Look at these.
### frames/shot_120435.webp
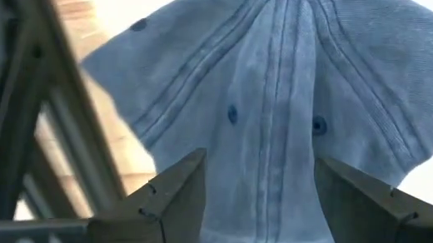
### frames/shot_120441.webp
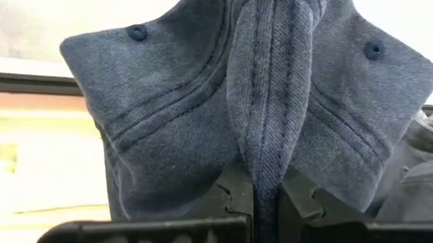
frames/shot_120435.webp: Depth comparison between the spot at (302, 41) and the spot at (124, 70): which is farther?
the spot at (124, 70)
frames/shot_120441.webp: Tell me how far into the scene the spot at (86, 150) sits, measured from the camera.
approximately 38.7 centimeters
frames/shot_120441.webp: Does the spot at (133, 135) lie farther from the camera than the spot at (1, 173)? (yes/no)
no
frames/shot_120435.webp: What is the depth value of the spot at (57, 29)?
approximately 18.3 centimeters
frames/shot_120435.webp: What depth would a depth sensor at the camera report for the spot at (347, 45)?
approximately 12.5 centimeters
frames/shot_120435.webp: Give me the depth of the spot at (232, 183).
approximately 14.3 centimeters
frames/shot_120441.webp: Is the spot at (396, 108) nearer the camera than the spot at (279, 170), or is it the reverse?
the spot at (279, 170)
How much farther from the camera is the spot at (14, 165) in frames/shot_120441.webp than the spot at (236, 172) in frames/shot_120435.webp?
21.7 centimeters
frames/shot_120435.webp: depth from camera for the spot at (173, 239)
approximately 7.4 centimeters
